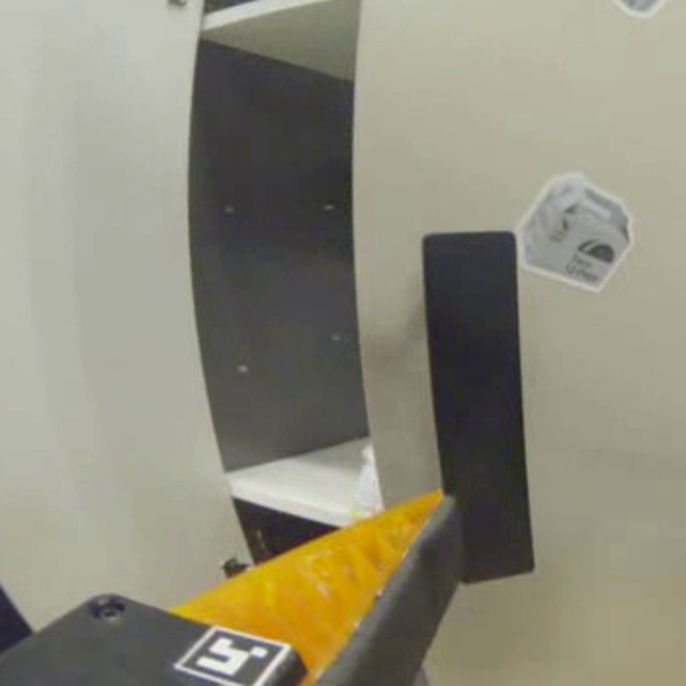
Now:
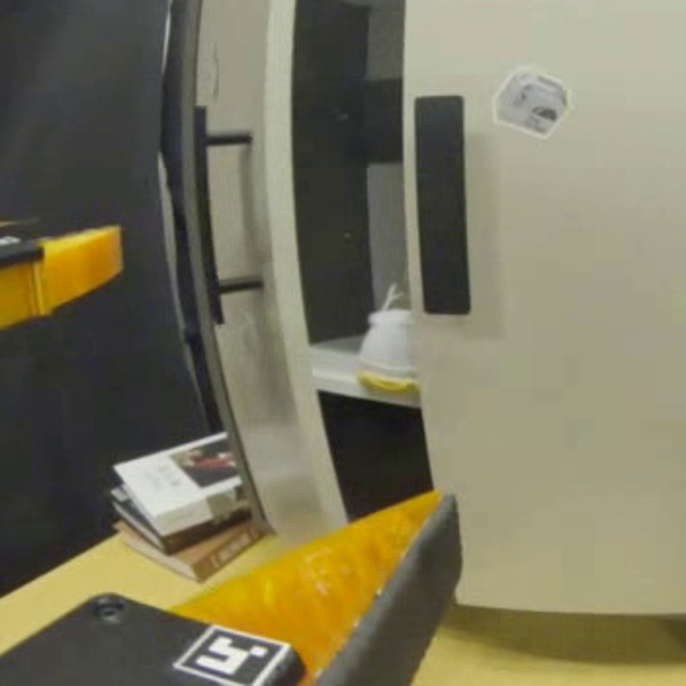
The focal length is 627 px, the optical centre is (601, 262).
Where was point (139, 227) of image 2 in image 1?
hidden
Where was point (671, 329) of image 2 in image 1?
out of view
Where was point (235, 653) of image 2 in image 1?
on the gripper
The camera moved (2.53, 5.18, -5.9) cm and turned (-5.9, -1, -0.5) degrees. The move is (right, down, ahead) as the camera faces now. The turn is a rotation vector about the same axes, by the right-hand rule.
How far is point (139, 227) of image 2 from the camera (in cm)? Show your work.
In image 1: hidden, so can't triangulate
Depth ≈ 92.4 cm
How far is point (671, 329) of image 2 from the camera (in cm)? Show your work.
In image 1: out of view, so can't triangulate
Depth ≈ 36.0 cm
